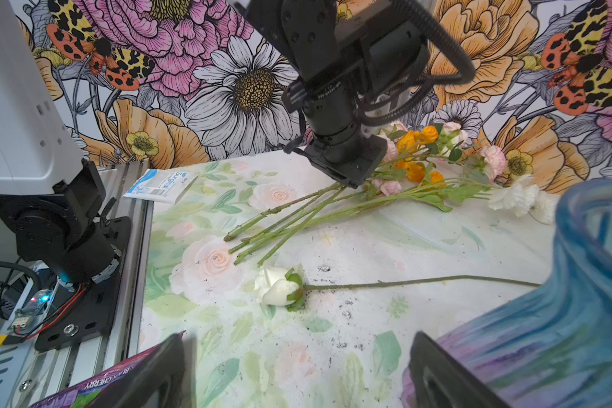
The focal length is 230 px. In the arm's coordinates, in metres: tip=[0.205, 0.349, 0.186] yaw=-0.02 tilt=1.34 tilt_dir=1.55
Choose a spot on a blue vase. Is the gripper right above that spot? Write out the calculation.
Blue vase: pixel (549, 348)
Spot straight below the gripper: below the image
Offset right in the image: about 0.123 m
Offset up in the image: about 0.004 m
Image right, in the arm's axes = (cos(yaw), sin(yaw)) = (cos(-0.02), sin(-0.02)) = (1.000, -0.020)
Image up, in the arm's axes = (-sin(yaw), cos(yaw)) = (0.020, 1.000)
Move = offset right * image right + offset up * image up = 0.123 * (1.000, -0.020) + 0.004 * (0.020, 1.000) = (0.123, 0.002) m
Target = tip + move = (0.205, 0.349) + (0.123, 0.002) = (0.328, 0.351) m
Length of the move = sqrt(0.123^2 + 0.002^2) = 0.123 m
Lined up (within 0.02 m)? 0.123 >= 0.02, so no
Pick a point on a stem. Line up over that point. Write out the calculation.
Stem: pixel (379, 284)
Spot straight below the gripper: below the image
Offset right in the image: about 0.121 m
Offset up in the image: about 0.146 m
Image right, in the arm's axes = (cos(yaw), sin(yaw)) = (cos(-0.02), sin(-0.02)) = (1.000, -0.020)
Image up, in the arm's axes = (-sin(yaw), cos(yaw)) = (0.020, 1.000)
Move = offset right * image right + offset up * image up = 0.121 * (1.000, -0.020) + 0.146 * (0.020, 1.000) = (0.124, 0.144) m
Target = tip + move = (0.205, 0.349) + (0.124, 0.144) = (0.329, 0.493) m
Length of the move = sqrt(0.124^2 + 0.144^2) = 0.190 m
Lined up before the move (within 0.02 m)? 0.190 >= 0.02, so no
